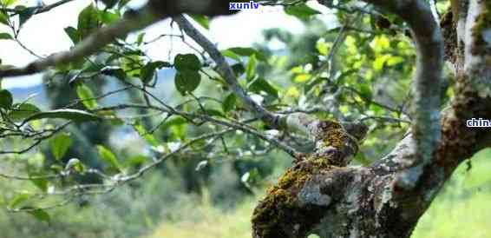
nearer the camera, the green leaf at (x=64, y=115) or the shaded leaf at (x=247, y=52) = green leaf
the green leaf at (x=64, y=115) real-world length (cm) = 9
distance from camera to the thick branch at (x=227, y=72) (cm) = 126
